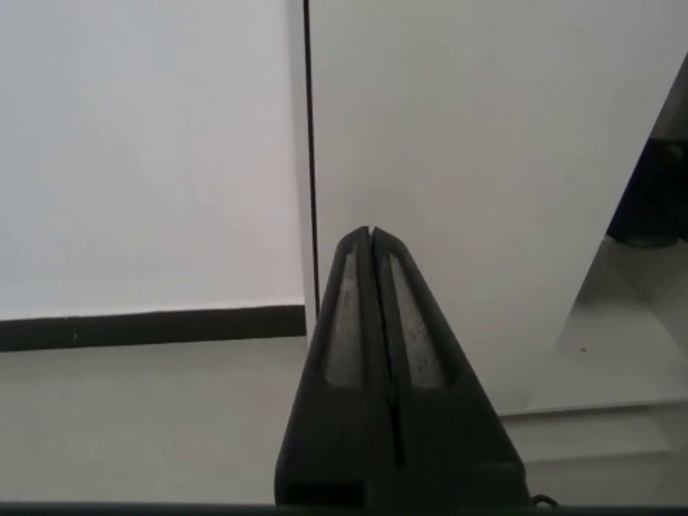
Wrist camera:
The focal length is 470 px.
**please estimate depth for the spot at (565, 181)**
I'd say 33.5 cm.

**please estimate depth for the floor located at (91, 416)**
I'd say 65.4 cm.

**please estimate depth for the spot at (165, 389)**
I'd say 68.6 cm.

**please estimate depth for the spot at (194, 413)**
I'd say 66.1 cm.

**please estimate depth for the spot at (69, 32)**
I'd say 46.9 cm.

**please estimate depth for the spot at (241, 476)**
I'd say 60.1 cm.

